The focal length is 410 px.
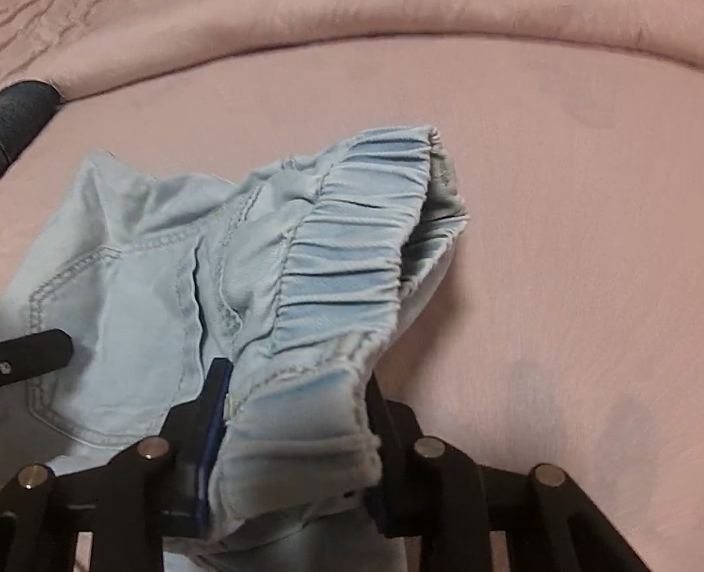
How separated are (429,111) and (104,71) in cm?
47.9

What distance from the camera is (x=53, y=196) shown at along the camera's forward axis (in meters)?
0.315

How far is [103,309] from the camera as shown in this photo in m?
0.180

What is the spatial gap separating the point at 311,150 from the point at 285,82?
138 mm

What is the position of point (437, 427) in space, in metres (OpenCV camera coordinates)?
(0.033, 0.053, 0.148)

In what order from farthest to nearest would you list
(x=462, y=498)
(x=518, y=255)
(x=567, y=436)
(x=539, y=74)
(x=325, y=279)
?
1. (x=539, y=74)
2. (x=518, y=255)
3. (x=567, y=436)
4. (x=325, y=279)
5. (x=462, y=498)

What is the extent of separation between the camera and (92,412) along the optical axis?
0.155 meters

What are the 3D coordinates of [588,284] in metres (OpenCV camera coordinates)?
(0.114, 0.000, 0.175)

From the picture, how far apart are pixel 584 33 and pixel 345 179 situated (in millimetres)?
411

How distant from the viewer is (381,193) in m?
0.115

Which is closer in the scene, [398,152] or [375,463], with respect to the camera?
[375,463]

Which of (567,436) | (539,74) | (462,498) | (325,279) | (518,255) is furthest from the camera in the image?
(539,74)

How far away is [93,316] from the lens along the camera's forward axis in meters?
0.176

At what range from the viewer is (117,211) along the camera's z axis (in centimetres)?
19.6

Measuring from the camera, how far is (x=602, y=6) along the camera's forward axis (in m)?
0.309

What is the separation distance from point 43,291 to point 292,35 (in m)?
0.398

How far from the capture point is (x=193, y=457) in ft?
0.248

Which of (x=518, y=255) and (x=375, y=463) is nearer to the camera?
(x=375, y=463)

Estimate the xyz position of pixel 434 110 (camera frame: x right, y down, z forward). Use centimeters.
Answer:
(6.4, -12.8, 28.2)

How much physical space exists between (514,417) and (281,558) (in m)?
0.099

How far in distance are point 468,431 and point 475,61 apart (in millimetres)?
330

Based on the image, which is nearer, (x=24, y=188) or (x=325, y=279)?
(x=325, y=279)

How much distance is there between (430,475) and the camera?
7.7 centimetres
